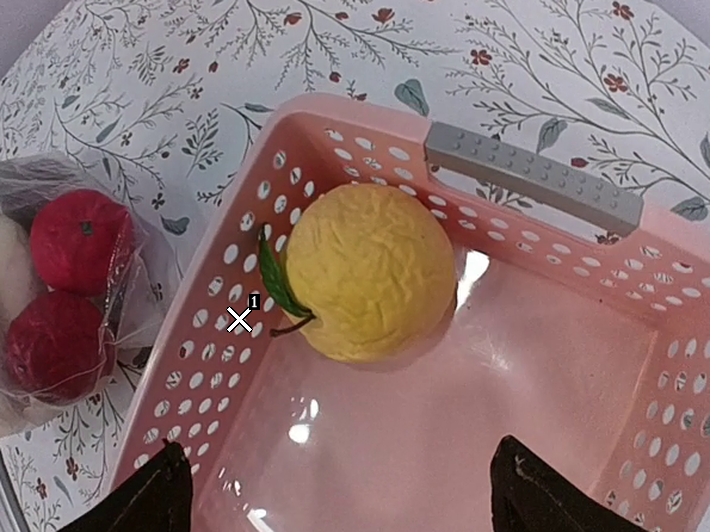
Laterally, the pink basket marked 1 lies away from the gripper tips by 0.046 m to the left.
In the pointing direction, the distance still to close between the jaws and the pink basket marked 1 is 0.094 m.
